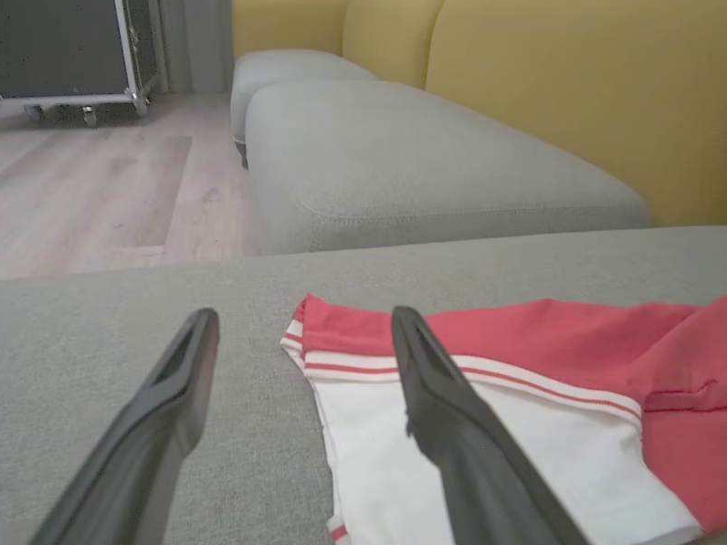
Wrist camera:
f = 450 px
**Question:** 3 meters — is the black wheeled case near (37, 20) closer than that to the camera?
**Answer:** Yes.

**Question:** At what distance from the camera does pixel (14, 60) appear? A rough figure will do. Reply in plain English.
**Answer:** Relative to the camera, pixel (14, 60) sits at a depth of 1.9 meters.

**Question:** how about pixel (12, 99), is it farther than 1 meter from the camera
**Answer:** Yes.

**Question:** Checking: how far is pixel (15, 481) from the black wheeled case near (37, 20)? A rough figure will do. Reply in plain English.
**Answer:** Pixel (15, 481) and the black wheeled case near (37, 20) are 2.5 meters apart.

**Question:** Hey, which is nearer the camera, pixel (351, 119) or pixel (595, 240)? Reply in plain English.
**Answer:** Of pixel (351, 119) and pixel (595, 240), nearest the camera position is pixel (595, 240).

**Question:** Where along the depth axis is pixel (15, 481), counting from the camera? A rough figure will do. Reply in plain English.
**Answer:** In this image, the depth of pixel (15, 481) is roughly 0.2 meters.

